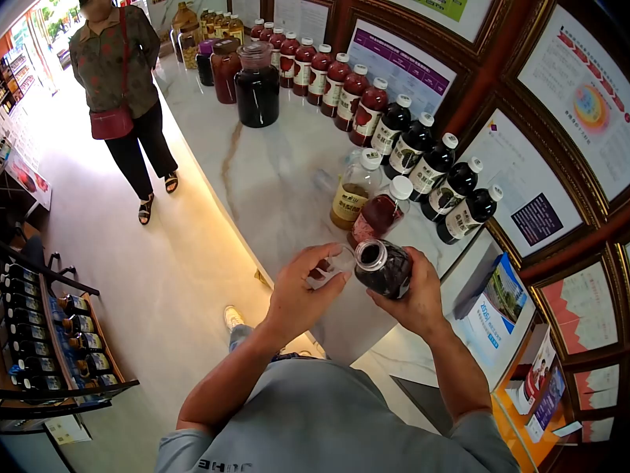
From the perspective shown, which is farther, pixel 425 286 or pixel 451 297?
pixel 451 297

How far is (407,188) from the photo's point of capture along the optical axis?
39.1 centimetres

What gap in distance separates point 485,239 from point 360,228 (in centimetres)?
47.7

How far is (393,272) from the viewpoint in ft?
1.140

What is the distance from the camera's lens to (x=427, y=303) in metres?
0.317

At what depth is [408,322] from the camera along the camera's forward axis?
1.077ft

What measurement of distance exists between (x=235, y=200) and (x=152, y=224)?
45.20 inches

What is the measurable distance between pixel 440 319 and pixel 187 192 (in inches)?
63.86

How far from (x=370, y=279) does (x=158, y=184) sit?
166.0cm

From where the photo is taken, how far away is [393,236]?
66.4cm

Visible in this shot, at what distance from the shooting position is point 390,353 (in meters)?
0.959

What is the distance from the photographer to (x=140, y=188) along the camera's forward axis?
1.279 meters

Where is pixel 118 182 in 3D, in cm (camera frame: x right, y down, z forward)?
(-121.1, -32.5, 111.1)

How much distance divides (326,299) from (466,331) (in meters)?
0.484

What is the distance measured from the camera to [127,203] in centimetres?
115.8

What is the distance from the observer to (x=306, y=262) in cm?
29.4

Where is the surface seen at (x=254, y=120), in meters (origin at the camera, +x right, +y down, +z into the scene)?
(-0.201, -0.385, 0.727)

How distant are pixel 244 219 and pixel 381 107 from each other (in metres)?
0.478

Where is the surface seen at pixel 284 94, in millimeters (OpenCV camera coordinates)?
(-122, -581, 873)
